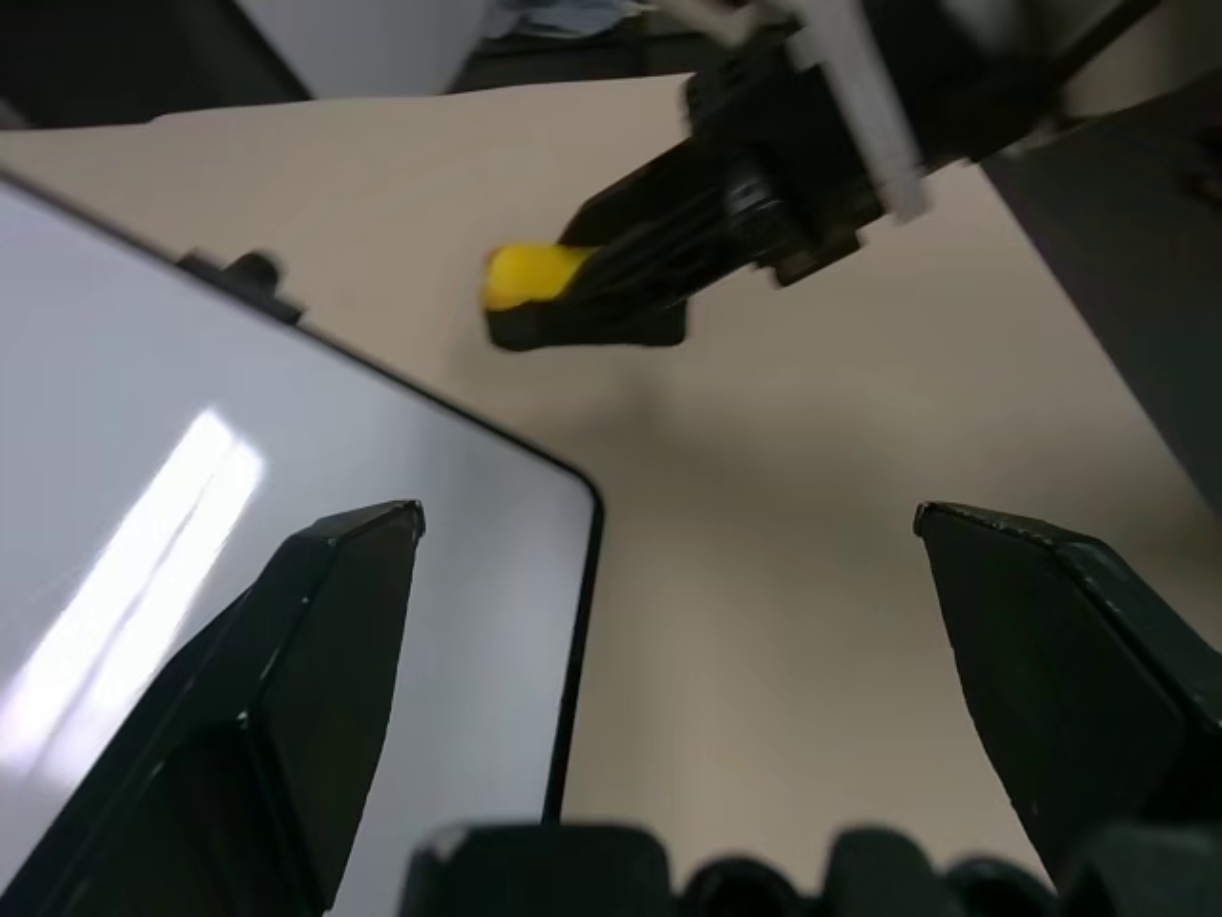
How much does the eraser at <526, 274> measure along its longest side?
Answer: Around 0.028 meters
